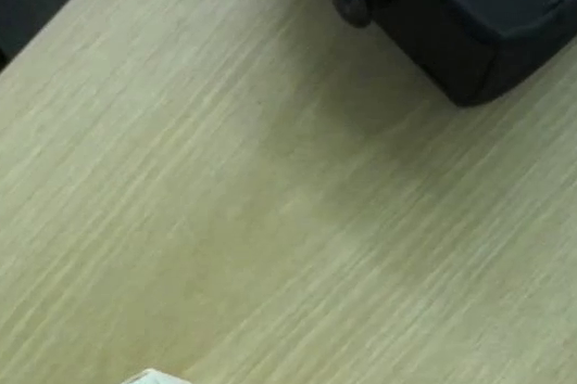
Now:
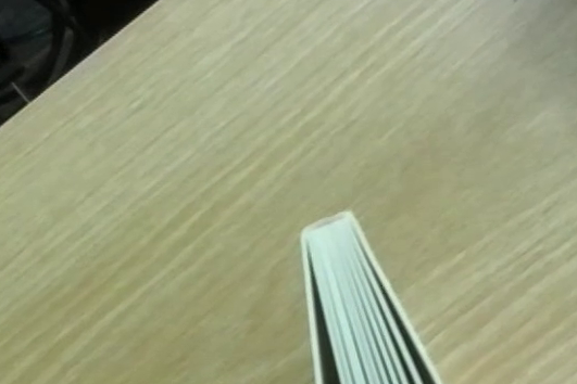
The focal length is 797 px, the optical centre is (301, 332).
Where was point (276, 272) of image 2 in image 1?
[104, 352]
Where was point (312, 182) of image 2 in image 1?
[121, 274]
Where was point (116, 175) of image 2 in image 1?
out of view
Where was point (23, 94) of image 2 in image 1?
out of view
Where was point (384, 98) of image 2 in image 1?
[168, 197]
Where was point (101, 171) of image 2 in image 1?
out of view
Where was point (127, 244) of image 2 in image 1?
out of view
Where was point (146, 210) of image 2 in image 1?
out of view
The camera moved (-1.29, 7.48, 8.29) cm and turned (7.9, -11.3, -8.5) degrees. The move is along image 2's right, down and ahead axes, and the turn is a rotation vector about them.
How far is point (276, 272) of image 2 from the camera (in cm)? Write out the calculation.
Same point in image 1: (104, 352)
Lens distortion: small
With the camera's turn undone = (104, 352) rotated by (-7.9, 11.3, 8.5) degrees = (255, 443)
Shift in y = 443 − 272 = 171 px
Pixels from centre = 443 − 332 = 111 px
Depth = (focal length × move down − pixels from centre × move ahead) / shift = (797 × 7.48 − 111 × 8.29) / 171 = (5961.56 − 920.19) / 171 = 5041.37 / 171 = 29.5 cm
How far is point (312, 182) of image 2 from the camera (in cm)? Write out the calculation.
Same point in image 1: (121, 274)
Lens distortion: small
With the camera's turn undone = (121, 274) rotated by (-7.9, 11.3, 8.5) degrees = (283, 370)
Shift in y = 370 − 182 = 188 px
Pixels from centre = 370 − 332 = 38 px
Depth = (focal length × move down − pixels from centre × move ahead) / shift = (797 × 7.48 − 38 × 8.29) / 188 = (5961.56 − 315.02) / 188 = 5646.54 / 188 = 30.0 cm
